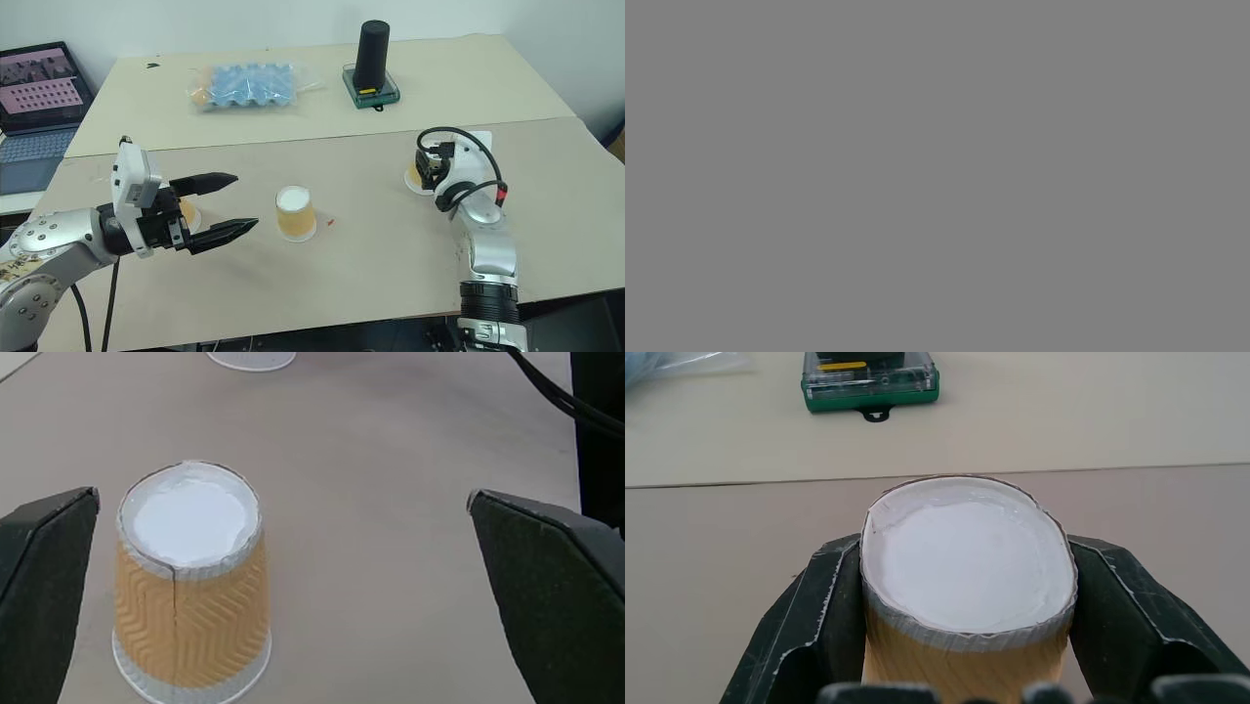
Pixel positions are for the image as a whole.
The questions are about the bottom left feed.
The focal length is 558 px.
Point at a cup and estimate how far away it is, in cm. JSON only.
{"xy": [192, 584], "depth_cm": 18.2}
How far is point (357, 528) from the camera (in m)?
0.304
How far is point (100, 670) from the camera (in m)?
0.236
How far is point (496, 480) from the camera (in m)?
0.335
